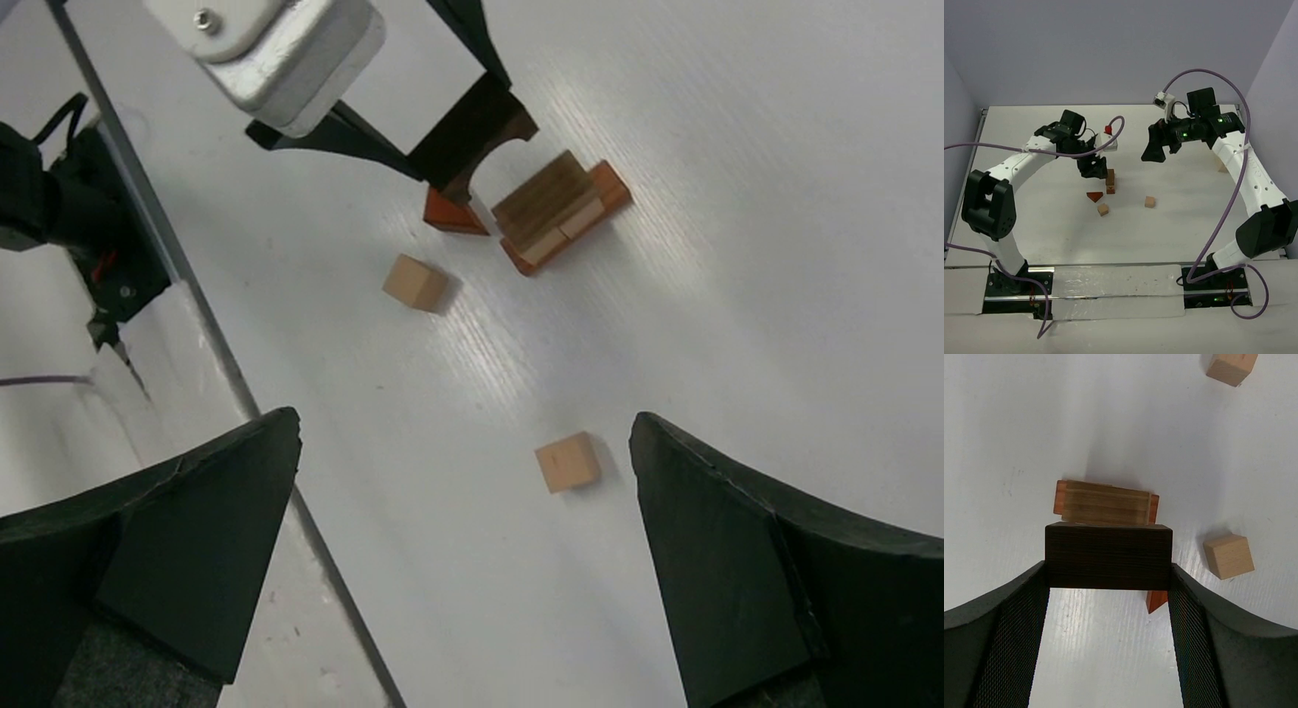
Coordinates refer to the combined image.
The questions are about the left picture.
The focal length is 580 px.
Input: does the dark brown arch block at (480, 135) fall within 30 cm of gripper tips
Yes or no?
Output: yes
